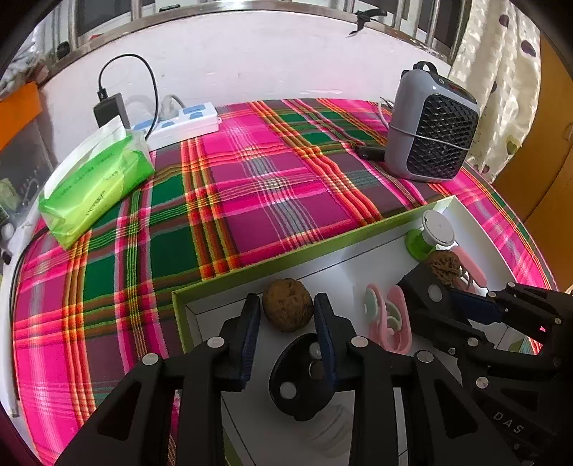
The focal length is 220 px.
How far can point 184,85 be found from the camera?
11.65 inches

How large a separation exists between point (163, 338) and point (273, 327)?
0.232 ft

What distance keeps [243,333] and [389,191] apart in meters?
0.201

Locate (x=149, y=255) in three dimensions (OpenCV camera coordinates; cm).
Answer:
(-10.5, 0.8, 14.6)

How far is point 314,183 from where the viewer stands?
0.205 metres

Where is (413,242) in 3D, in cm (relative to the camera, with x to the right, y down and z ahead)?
(10.3, -0.1, 15.8)

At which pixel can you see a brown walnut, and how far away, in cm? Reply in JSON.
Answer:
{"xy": [287, 305], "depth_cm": 10.8}

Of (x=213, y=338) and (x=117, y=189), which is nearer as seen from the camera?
(x=213, y=338)

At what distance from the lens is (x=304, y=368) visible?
0.092 metres

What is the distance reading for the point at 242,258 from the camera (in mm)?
151

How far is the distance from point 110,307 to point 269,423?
0.437ft

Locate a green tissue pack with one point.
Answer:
(95, 179)

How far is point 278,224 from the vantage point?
6.71 inches

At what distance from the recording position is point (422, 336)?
0.397 feet

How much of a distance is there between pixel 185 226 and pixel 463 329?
20.3cm

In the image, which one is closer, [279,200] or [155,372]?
[155,372]

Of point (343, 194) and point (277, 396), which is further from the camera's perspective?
point (343, 194)

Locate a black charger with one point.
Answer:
(111, 109)

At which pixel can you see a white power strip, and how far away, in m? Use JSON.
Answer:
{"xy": [183, 122], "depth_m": 0.236}

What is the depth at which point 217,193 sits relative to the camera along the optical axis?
186 millimetres

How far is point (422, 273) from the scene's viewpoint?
4.99 inches
